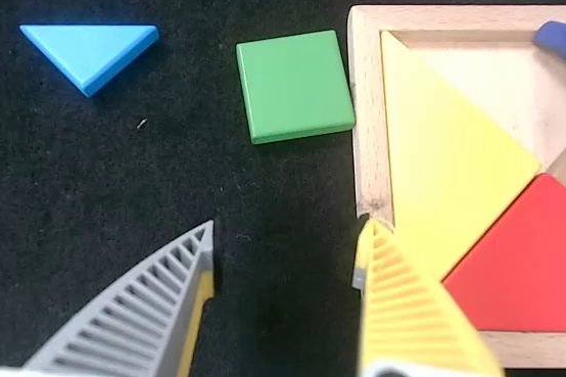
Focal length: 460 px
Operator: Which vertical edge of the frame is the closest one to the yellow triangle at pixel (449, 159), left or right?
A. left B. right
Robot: B
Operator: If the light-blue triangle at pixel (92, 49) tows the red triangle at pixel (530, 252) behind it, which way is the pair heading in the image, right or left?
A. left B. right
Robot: A
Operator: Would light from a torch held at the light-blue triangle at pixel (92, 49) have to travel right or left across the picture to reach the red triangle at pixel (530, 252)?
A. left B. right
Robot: B
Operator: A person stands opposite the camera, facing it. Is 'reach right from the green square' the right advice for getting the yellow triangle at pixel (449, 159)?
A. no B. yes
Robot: A
